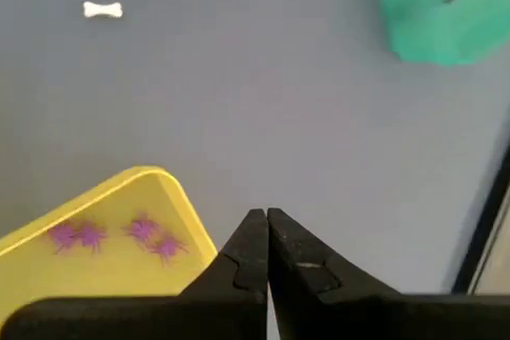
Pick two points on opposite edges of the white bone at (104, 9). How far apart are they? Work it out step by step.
Real size ≈ 2.5 cm
Endpoints: (83, 9), (121, 9)
Size in pixels = 121 - 83 = 38 px
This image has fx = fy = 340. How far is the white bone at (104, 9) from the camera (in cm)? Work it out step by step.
Distance = focal length * real size / size in pixels = 340 * 2.5 / 38 = 22.4 cm
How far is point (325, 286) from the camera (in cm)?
6.1
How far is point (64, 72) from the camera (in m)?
0.241
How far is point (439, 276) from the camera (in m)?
0.418
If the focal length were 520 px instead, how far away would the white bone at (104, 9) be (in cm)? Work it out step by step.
Distance = focal length * real size / size in pixels = 520 * 2.5 / 38 = 34.2 cm
